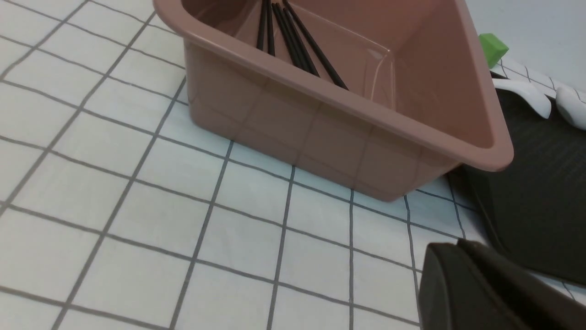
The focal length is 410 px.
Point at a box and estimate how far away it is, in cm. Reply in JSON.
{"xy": [321, 114], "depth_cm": 24.6}
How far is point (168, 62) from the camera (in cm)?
32.7
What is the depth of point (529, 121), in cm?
49.3
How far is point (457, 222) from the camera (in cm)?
32.9
